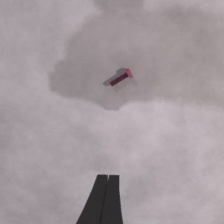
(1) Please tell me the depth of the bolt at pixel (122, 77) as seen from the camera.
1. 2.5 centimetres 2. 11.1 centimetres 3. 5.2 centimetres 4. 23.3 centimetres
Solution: 4
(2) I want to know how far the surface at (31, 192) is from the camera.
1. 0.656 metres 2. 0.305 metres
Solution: 2
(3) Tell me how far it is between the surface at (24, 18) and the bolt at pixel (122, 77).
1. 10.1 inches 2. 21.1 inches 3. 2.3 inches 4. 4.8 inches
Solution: 4
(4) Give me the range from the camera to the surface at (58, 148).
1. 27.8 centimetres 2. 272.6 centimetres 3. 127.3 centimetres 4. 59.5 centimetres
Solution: 1
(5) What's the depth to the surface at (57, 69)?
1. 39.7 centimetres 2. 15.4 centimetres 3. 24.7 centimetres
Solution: 3
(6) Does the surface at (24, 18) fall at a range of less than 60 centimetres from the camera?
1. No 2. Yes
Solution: 2
